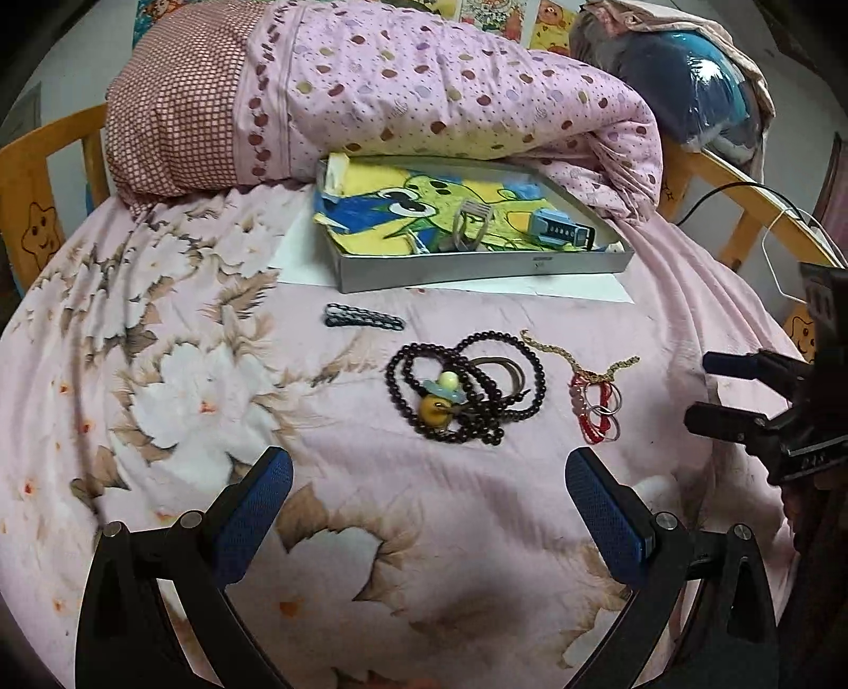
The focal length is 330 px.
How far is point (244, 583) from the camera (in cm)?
10.1
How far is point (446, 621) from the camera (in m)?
0.105
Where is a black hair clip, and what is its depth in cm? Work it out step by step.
Pixel: (363, 316)
Opposite edges: (323, 314), (403, 319)
Size in the image = sqrt((403 - 323)^2 + (319 - 314)^2) = 80 px
Real size: about 5.7 cm
Distance = focal length * real size / size in the image = 330 * 5.7 / 80 = 23.5 cm
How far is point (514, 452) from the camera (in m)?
0.174
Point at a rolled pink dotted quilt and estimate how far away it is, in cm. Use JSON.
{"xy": [424, 95], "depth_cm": 30.3}
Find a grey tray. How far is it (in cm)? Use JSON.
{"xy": [477, 270], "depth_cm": 27.2}
